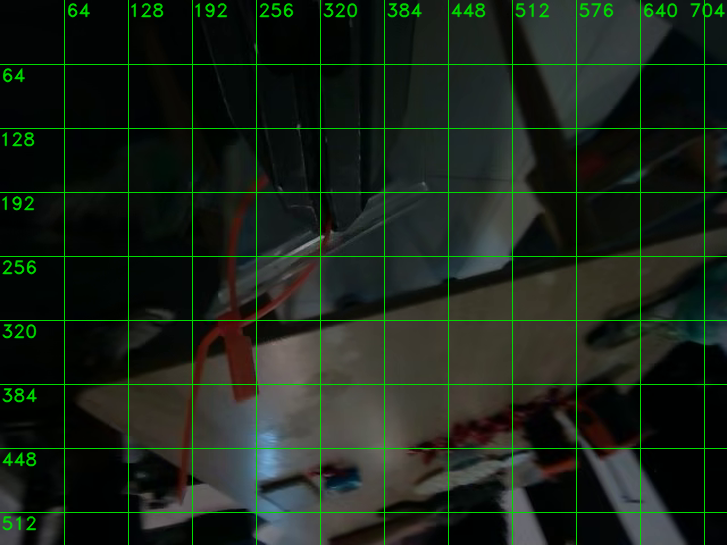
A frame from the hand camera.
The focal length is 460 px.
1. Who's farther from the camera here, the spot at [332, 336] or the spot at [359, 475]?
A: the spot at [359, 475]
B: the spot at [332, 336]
A
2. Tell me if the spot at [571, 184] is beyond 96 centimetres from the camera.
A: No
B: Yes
A
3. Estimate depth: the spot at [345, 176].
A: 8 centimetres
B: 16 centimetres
A
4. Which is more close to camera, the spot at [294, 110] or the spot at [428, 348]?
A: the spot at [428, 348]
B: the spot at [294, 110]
B
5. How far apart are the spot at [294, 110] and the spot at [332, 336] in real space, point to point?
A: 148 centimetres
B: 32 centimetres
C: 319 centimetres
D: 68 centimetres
B
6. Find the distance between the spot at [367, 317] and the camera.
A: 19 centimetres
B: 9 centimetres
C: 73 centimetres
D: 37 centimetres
D
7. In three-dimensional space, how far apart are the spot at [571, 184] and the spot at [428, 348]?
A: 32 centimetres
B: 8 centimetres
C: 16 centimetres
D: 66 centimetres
A
